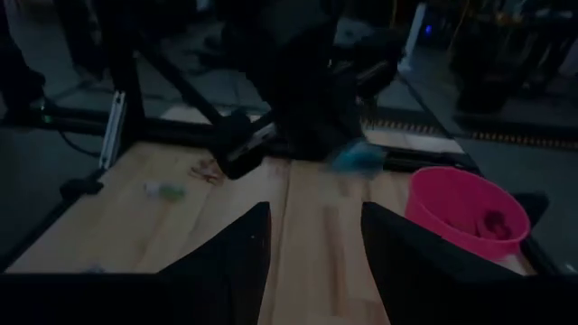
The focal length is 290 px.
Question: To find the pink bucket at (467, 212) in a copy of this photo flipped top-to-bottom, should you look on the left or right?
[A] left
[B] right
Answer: [B]

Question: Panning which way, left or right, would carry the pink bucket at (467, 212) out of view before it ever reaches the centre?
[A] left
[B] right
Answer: [A]

